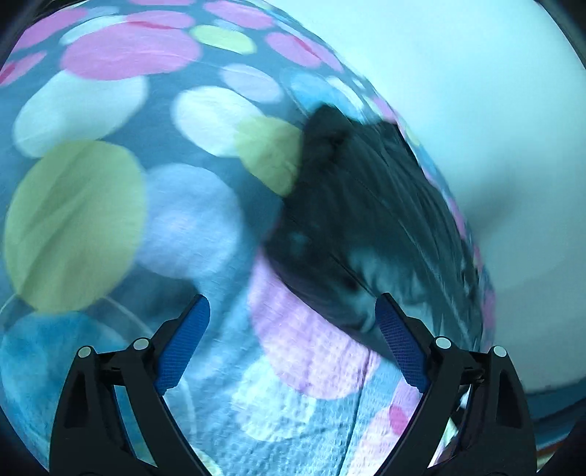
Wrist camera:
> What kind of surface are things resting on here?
A soft, patterned fabric cover
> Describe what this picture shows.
A gripper's two black fingers reach toward a folded piece of black cloth lying on blue fabric with pink, green and pale dots, with a white and grey-green fabric beside it.
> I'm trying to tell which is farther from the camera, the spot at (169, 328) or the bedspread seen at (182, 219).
Looking at the spot at (169, 328) and the bedspread seen at (182, 219), the one further back is the bedspread seen at (182, 219).
